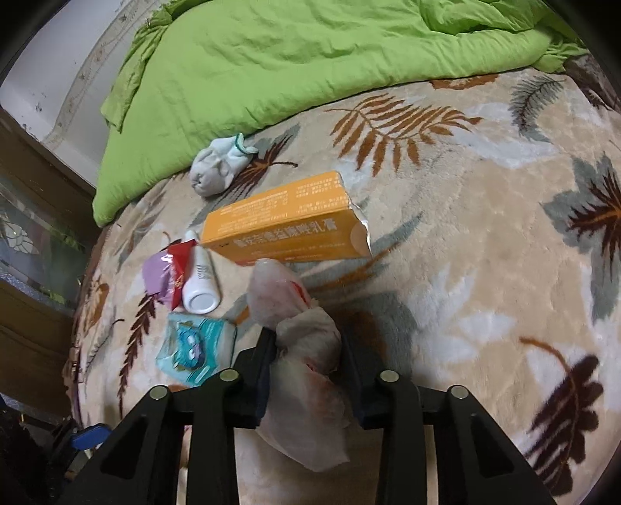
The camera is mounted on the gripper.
| distance from camera to pixel <424, 228> | 12.6 centimetres |
| depth to pixel <268, 453> | 10.8 centimetres |
| camera range to pixel <276, 323> | 11.1 centimetres |
| pixel <445, 190> observed depth | 12.5 centimetres |
| closer to viewer pixel <309, 112> vs pixel <469, 235> | Pixel <469, 235> |
